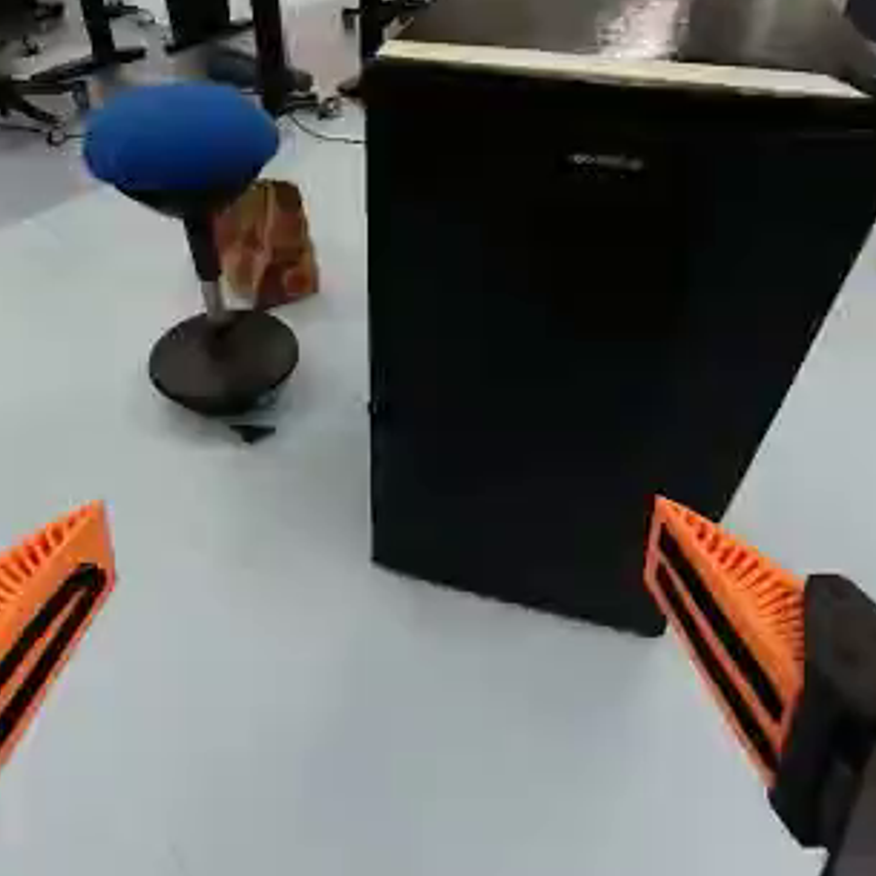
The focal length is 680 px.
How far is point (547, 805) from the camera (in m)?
0.843
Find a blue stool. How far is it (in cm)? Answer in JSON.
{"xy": [182, 150], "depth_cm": 101.6}
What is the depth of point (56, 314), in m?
1.651
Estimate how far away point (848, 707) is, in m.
0.108
